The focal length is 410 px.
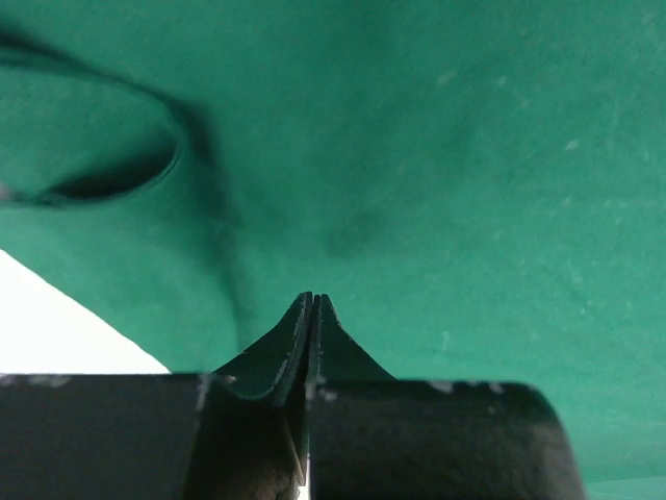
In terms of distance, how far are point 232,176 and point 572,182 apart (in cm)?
10.7

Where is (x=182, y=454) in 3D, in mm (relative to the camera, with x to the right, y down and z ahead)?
(-11, 14, 29)

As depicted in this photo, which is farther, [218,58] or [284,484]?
[218,58]

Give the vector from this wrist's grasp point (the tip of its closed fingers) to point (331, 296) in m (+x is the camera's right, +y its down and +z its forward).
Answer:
(0.005, 0.001, 0.030)

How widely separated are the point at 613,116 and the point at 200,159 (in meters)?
0.117

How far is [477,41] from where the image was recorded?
0.317 feet

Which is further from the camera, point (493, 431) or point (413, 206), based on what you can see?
point (413, 206)

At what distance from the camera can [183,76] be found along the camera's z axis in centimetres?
10.4

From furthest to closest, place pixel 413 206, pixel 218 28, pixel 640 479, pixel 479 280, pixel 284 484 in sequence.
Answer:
1. pixel 640 479
2. pixel 479 280
3. pixel 413 206
4. pixel 218 28
5. pixel 284 484

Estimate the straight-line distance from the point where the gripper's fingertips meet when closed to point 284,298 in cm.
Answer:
3.4

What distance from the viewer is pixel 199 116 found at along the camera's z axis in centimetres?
11.3

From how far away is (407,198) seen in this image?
136 mm

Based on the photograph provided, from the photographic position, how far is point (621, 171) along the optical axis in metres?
0.123

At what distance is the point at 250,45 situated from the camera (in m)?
0.099

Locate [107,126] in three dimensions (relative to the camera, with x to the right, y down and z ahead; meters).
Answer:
(-0.061, -0.035, 0.110)

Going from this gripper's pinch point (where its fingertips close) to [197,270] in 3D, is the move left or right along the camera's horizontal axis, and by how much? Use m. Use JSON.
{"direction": "left", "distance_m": 0.047}

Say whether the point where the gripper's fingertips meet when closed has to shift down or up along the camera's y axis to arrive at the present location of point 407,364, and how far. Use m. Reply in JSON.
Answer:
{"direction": "down", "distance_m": 0.043}

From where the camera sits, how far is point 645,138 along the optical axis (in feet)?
0.372

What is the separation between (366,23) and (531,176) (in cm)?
6.9

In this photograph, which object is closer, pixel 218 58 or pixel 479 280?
pixel 218 58

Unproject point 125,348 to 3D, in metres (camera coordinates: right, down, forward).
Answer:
(-0.125, 0.057, 0.247)

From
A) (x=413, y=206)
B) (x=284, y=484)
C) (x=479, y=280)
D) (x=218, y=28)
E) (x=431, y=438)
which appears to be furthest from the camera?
(x=479, y=280)

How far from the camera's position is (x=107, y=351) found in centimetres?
25.5

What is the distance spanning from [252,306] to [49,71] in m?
0.115

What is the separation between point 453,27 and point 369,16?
0.064 ft

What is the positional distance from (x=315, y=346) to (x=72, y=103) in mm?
87

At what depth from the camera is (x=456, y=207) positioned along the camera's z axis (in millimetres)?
138
